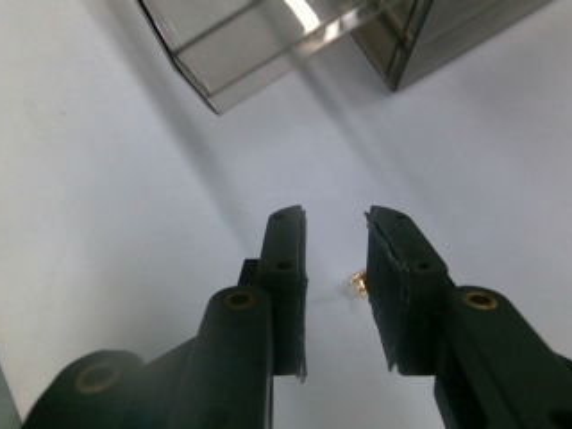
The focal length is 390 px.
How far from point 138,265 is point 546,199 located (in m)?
0.193

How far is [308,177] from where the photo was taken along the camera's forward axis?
0.610ft

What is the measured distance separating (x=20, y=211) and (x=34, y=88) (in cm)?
6.6

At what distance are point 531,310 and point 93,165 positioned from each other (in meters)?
0.218

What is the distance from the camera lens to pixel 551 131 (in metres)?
0.175

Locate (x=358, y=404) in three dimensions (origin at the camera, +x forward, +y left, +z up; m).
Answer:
(0.169, -0.032, -0.084)

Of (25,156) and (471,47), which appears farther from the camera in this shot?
(25,156)

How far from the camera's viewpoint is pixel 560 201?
170mm

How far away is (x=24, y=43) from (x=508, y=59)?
0.826ft

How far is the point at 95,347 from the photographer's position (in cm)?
18.6

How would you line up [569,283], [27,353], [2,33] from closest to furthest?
[569,283], [27,353], [2,33]

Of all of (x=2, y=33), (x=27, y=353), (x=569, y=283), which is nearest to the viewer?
(x=569, y=283)

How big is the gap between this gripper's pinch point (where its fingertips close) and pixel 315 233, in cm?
7.0

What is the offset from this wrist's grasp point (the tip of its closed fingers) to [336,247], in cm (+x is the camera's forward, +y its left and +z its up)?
(6.8, -1.0, -0.9)

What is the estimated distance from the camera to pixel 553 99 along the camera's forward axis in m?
0.177

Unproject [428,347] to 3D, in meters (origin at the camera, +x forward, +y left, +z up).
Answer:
(0.075, -0.028, -0.026)

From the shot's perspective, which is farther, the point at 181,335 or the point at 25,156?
the point at 25,156

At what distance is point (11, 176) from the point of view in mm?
204

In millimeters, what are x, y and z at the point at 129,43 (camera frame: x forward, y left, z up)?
(207, 82, 90)

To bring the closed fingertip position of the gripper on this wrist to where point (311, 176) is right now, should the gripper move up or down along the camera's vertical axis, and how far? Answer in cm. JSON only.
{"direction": "up", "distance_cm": 2.5}

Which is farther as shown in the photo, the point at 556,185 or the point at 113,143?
the point at 113,143

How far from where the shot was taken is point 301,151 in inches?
7.41

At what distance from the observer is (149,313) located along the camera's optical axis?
0.185 m

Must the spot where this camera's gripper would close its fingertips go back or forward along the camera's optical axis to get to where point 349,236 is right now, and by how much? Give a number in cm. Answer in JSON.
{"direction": "forward", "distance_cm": 6.8}

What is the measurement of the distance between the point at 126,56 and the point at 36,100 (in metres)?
0.053

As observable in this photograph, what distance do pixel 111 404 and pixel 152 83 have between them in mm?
181

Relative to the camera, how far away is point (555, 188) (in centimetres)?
17.1
